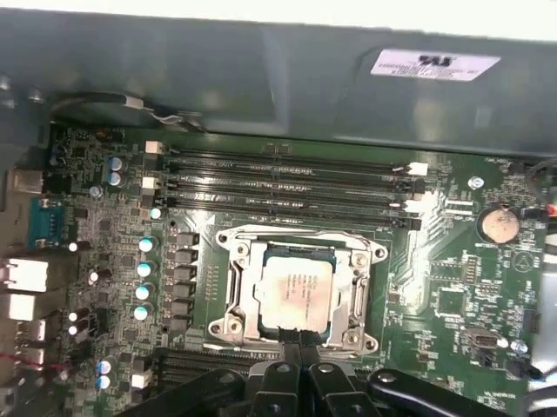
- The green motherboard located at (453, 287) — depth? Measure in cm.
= 20.7
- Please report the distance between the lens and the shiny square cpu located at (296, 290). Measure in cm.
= 20.3
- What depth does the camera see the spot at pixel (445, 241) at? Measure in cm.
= 20.6
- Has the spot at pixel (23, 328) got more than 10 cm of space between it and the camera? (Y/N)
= Y
